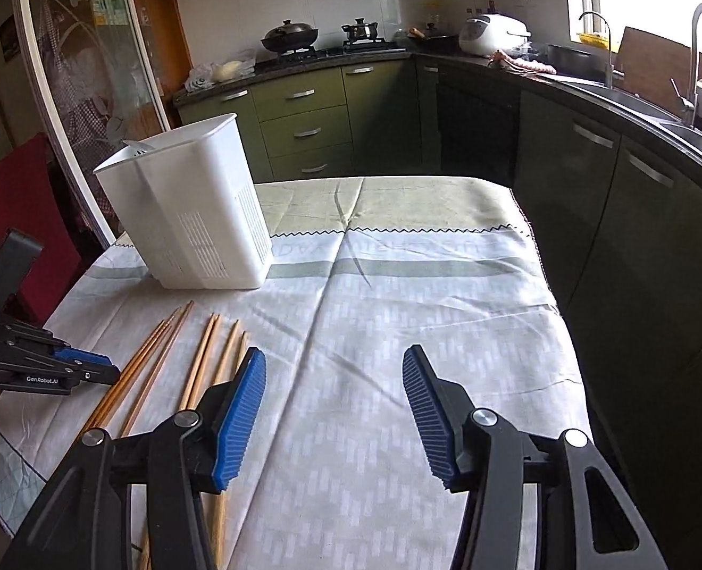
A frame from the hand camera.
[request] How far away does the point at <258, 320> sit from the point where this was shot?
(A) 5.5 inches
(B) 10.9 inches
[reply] B
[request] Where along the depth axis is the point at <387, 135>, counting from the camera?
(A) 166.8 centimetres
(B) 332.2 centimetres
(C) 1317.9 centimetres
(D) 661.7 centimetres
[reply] A
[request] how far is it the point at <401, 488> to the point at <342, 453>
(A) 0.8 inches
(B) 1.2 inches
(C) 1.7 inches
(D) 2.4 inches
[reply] C
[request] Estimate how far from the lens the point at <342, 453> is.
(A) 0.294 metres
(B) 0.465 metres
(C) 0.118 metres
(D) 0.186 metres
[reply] D
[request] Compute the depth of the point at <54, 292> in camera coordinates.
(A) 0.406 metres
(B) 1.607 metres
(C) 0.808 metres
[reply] C
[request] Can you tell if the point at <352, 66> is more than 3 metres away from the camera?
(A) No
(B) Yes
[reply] A
